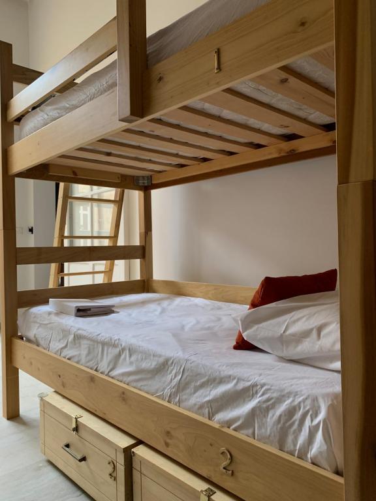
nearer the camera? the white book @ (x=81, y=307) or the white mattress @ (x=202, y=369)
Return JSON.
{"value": "white mattress"}

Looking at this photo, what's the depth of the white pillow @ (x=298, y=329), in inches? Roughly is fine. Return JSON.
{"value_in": 81}

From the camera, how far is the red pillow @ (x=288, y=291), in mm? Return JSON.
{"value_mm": 2349}

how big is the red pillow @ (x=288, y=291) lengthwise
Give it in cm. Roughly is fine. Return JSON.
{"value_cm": 54}

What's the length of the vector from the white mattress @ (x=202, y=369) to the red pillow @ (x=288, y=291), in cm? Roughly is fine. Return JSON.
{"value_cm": 52}

